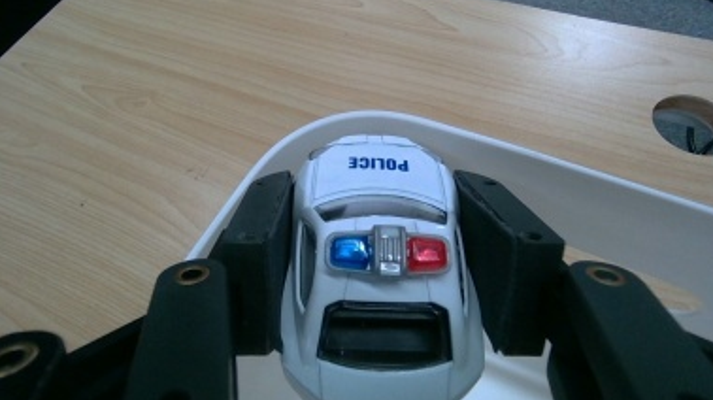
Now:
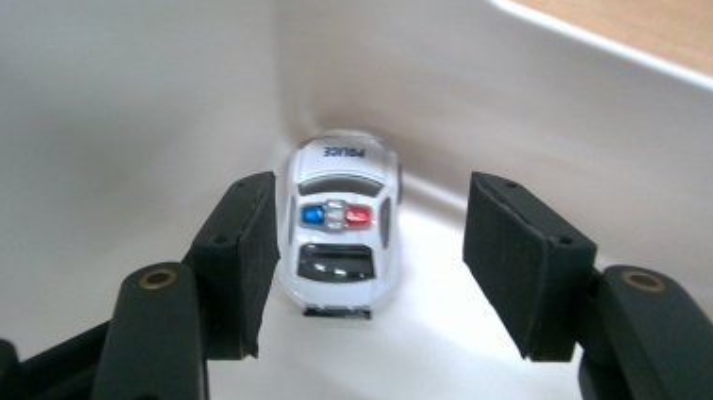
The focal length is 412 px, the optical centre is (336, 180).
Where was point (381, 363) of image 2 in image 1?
out of view
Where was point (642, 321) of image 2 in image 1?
on the gripper
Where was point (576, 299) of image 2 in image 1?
on the gripper
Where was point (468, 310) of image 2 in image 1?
out of view
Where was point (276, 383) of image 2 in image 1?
out of view
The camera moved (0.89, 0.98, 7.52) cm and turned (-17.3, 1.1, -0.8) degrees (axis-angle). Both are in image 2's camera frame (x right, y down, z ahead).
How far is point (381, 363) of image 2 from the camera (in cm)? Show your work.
In image 1: out of view, so can't triangulate
Estimated depth ~ 14.9 cm
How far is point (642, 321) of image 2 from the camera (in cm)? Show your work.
In image 1: it moves with the camera, so can't triangulate
Estimated depth ~ 5.7 cm
